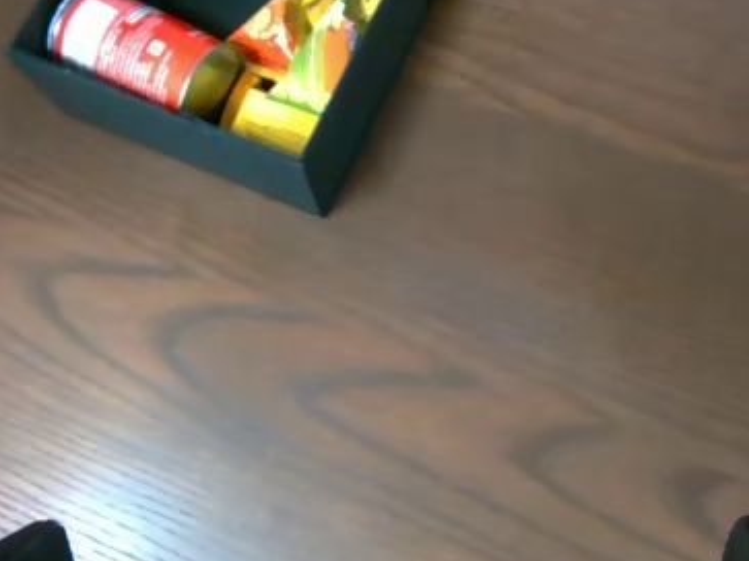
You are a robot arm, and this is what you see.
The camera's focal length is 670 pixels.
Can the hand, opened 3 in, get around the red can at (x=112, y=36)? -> yes
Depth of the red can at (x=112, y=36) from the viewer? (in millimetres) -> 395 mm
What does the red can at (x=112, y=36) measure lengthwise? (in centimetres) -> 10.9 cm
